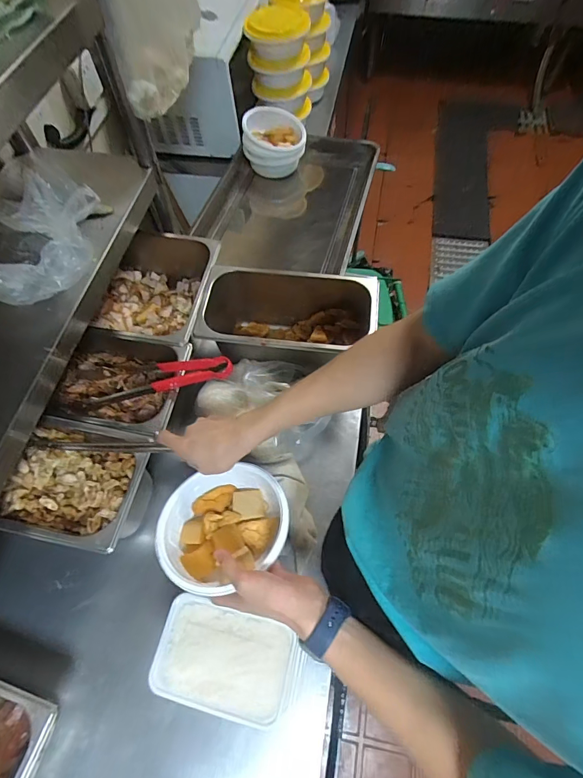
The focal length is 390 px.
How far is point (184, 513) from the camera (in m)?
0.49
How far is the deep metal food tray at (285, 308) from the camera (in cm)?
77.1
